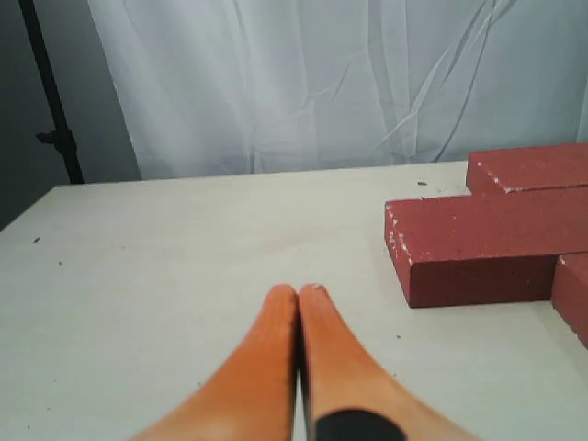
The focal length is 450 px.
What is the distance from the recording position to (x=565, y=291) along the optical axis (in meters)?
0.362

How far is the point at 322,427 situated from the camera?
6.0 centimetres

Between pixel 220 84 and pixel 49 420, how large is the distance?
49.4 centimetres

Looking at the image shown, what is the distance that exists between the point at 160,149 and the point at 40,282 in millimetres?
309

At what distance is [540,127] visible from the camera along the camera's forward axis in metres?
0.713

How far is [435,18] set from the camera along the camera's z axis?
2.104 ft

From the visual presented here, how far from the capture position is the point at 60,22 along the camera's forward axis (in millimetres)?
670

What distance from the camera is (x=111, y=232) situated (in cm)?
56.8

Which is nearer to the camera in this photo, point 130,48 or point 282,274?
point 282,274

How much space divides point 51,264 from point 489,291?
17.90 inches

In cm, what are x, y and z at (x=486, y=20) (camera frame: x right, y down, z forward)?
(27.3, -25.3, 64.2)

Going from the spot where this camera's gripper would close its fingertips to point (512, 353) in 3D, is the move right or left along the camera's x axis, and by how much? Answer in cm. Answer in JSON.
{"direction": "right", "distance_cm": 16.4}

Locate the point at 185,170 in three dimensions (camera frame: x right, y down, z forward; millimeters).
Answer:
(-178, -50, 751)

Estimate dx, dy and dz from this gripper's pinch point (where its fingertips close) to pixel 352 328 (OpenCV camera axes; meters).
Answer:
(0.049, 0.076, 0.263)

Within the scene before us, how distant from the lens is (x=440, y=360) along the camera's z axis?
1.129 ft

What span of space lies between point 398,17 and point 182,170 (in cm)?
40.6

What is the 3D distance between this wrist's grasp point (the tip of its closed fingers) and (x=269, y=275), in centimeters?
34.6

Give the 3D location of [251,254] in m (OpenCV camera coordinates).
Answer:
(-0.046, 0.060, 0.501)

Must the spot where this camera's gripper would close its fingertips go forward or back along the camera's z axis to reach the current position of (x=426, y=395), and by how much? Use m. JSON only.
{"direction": "forward", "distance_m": 0.198}

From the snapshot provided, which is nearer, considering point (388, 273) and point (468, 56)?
point (388, 273)

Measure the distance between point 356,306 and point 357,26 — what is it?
0.418 m

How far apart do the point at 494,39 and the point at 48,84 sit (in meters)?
0.657

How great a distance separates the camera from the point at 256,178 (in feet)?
2.259

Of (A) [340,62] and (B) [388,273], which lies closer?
(B) [388,273]

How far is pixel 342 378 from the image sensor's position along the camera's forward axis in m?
0.074
